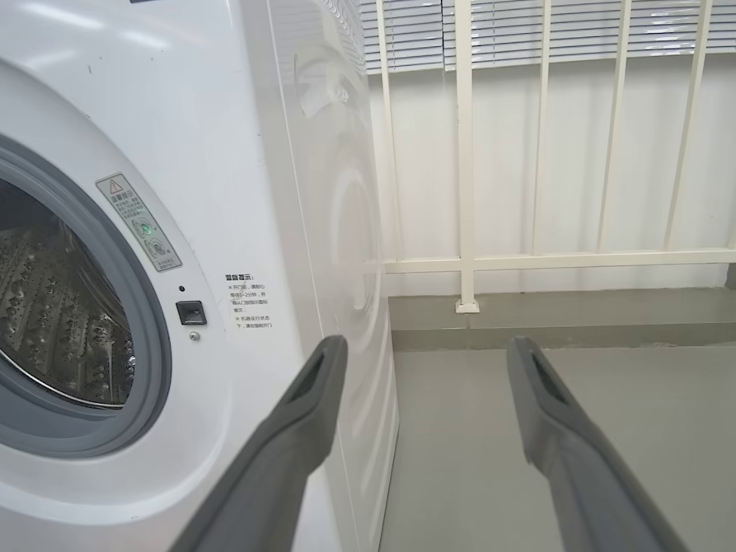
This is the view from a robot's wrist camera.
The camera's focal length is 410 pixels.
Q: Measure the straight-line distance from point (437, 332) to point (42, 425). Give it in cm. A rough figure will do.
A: The distance is about 92 cm.
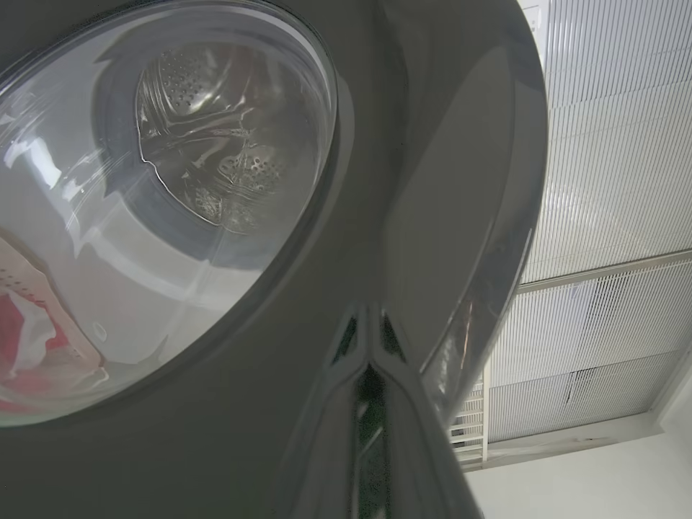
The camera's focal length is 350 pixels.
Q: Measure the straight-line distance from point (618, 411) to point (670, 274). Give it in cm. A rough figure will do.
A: The distance is about 134 cm.
